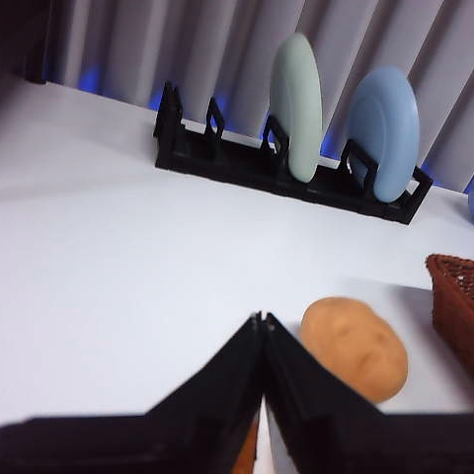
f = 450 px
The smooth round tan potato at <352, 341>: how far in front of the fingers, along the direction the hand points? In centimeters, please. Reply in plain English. Ignoring sideways offset, the smooth round tan potato at <352, 341> is ahead of the fingertips along the gripper's pointing direction by 15.5cm.
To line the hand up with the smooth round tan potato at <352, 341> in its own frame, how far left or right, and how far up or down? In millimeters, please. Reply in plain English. Aligning the claw with the smooth round tan potato at <352, 341> in the tool frame takes 63mm to the right and 107mm down.
